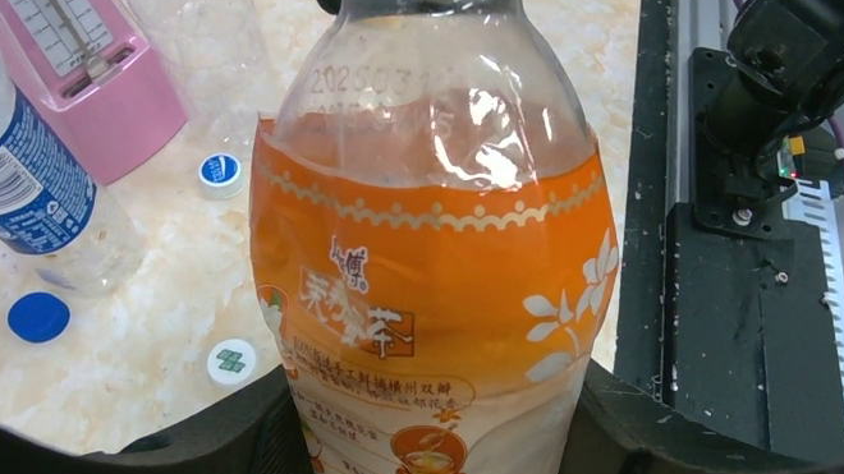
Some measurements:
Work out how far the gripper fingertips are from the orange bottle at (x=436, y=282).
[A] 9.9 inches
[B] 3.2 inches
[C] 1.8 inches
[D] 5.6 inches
[B]
